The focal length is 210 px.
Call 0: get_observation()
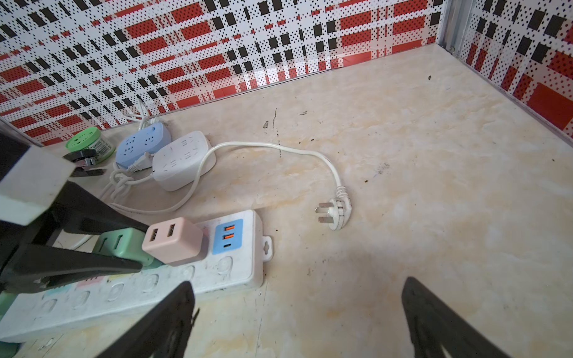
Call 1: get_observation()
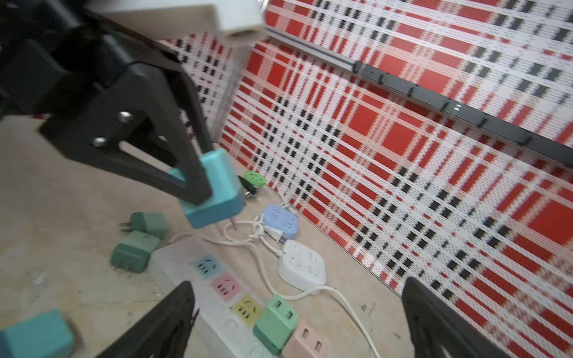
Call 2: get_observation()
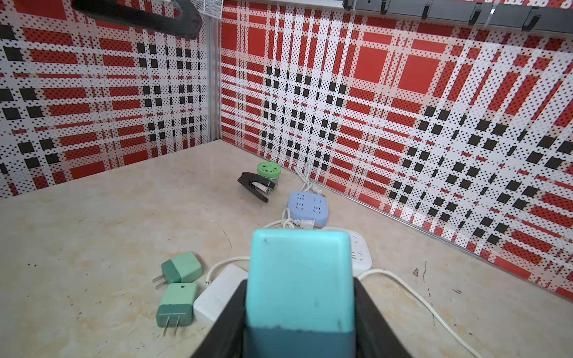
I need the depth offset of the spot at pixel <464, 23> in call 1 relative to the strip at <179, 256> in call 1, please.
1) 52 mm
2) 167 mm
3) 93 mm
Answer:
2) 167 mm
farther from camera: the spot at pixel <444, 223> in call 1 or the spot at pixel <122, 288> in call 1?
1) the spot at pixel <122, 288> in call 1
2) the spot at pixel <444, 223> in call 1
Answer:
2) the spot at pixel <444, 223> in call 1
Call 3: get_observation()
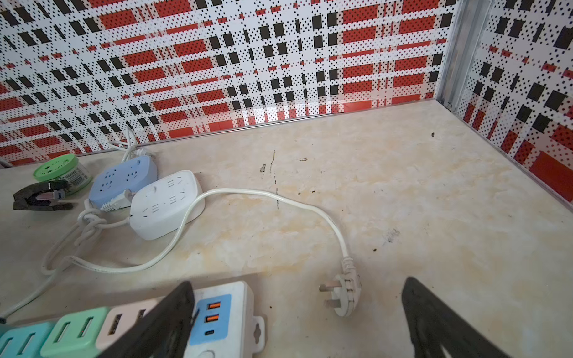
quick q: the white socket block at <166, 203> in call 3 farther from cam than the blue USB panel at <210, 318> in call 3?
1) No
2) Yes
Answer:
2) Yes
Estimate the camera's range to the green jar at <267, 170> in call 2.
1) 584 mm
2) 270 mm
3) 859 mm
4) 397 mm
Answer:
1) 584 mm
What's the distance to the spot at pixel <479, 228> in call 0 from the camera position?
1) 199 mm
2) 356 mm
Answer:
1) 199 mm
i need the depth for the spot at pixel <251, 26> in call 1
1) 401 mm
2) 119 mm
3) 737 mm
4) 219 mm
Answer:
2) 119 mm
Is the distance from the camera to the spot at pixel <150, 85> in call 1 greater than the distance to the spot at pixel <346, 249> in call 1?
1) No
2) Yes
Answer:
1) No
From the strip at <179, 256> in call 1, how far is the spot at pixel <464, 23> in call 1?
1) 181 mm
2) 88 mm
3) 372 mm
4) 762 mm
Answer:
4) 762 mm
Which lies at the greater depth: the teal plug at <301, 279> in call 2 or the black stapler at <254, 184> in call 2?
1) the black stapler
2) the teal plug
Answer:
1) the black stapler
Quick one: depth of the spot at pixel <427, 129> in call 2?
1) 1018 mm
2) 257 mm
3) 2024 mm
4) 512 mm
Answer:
4) 512 mm
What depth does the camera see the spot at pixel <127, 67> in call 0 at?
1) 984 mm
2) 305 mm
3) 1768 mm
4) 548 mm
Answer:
4) 548 mm
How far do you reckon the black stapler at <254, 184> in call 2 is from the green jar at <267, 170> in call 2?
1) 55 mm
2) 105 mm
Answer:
1) 55 mm
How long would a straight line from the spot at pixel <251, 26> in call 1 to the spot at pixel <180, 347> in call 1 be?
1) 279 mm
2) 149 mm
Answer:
2) 149 mm
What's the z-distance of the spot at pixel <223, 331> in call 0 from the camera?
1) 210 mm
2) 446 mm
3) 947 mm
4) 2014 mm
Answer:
1) 210 mm
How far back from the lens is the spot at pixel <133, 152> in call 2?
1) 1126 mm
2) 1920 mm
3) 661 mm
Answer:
3) 661 mm
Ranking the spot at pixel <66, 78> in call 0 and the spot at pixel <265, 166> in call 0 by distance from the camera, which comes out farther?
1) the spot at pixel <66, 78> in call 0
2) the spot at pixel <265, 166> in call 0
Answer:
1) the spot at pixel <66, 78> in call 0
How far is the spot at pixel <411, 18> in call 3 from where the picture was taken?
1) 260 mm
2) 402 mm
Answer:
2) 402 mm
